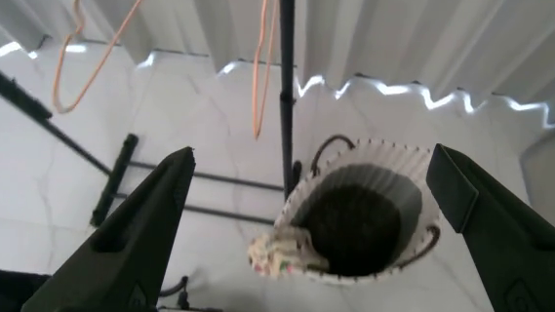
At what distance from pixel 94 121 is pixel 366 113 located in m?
1.23

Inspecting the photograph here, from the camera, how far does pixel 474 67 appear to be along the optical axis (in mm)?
1260

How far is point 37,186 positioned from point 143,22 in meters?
0.83

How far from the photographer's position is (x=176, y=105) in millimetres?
1468

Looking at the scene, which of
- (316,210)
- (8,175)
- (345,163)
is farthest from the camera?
(8,175)

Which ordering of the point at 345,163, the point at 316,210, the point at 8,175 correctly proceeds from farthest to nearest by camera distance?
the point at 8,175
the point at 316,210
the point at 345,163

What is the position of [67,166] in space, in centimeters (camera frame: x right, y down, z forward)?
(-87.7, 4.3, 134.3)

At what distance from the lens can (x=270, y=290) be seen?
1125 millimetres

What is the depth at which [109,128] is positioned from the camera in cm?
142.3

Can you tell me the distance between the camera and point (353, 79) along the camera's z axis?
4.968 feet

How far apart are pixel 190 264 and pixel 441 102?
1295mm

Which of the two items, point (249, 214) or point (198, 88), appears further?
point (198, 88)

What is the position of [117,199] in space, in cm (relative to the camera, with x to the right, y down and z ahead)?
(-63.5, 17.3, 127.1)

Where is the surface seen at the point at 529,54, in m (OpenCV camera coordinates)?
(0.919, -0.373, 1.114)

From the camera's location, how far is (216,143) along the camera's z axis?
138.4 cm

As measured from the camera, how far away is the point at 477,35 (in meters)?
1.10

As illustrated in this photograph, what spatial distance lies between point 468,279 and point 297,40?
1.15m

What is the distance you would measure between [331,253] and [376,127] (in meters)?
0.60

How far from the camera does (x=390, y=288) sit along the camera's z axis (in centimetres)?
111.2

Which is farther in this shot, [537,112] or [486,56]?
[537,112]

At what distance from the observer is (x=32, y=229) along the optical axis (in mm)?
1231

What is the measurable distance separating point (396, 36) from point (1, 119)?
5.723 ft
